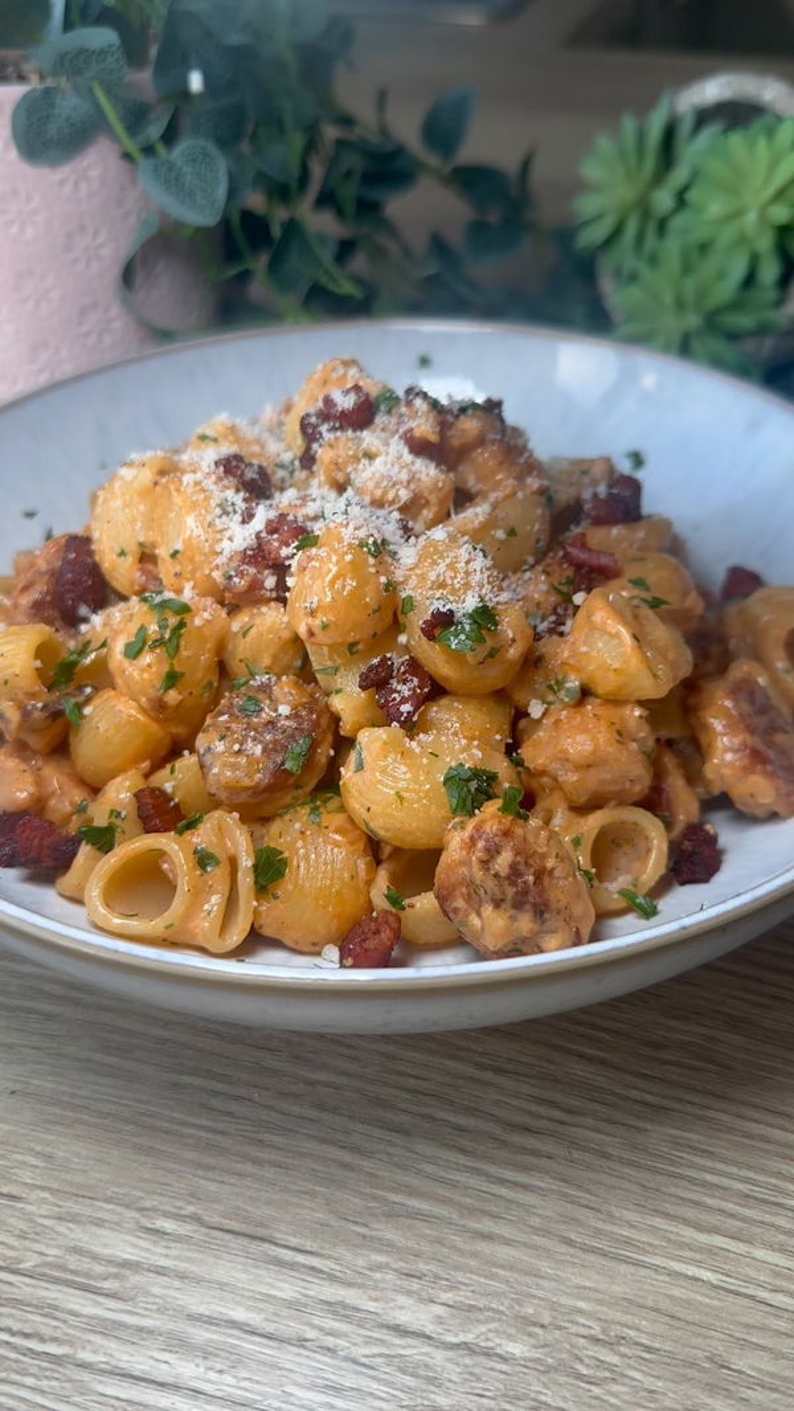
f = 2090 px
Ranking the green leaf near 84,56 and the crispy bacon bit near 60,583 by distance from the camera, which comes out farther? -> The green leaf.
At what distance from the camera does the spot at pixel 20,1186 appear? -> 0.513 meters.
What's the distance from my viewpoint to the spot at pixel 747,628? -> 0.591 meters.
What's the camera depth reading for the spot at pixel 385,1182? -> 0.513 meters.
